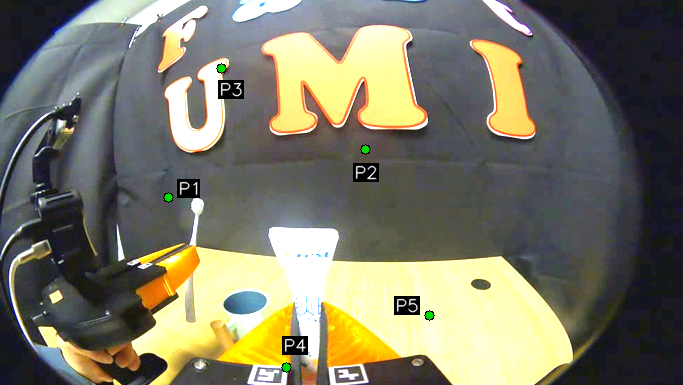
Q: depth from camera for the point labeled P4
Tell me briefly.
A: Somewhere near 5.9cm.
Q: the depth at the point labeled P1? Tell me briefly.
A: 62.9cm or so.
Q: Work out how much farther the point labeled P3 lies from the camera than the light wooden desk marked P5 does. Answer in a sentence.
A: The point labeled P3 is farther by 12.4cm.
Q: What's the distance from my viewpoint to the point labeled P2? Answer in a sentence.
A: I'd estimate 47.9cm.
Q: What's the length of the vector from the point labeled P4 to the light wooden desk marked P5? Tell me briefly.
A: Straight line: 39.0cm.
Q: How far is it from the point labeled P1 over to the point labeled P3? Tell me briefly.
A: Somewhere around 54.0cm.
